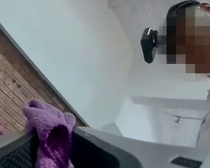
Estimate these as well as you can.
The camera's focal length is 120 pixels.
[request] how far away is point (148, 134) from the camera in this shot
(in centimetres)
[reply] approx. 311.6 cm
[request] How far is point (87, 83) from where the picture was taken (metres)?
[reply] approx. 1.426 m
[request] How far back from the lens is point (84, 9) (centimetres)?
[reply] approx. 138.4 cm
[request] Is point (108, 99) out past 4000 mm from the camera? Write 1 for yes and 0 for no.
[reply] 0
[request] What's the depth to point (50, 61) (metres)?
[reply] approx. 1.018 m
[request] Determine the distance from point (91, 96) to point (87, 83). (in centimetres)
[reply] approx. 18.7 cm
